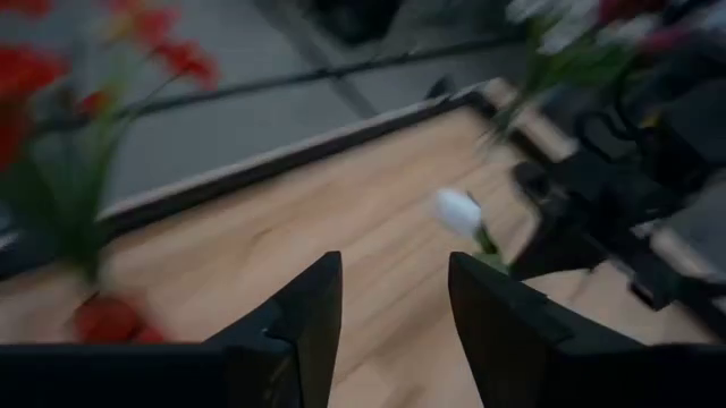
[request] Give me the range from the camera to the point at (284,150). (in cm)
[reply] 52cm
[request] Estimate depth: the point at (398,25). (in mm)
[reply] 2883mm
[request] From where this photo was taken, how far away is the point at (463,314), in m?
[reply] 0.09m
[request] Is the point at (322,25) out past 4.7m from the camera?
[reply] No
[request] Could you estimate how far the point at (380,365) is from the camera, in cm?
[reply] 39cm
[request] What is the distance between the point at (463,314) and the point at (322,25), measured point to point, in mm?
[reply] 2723mm
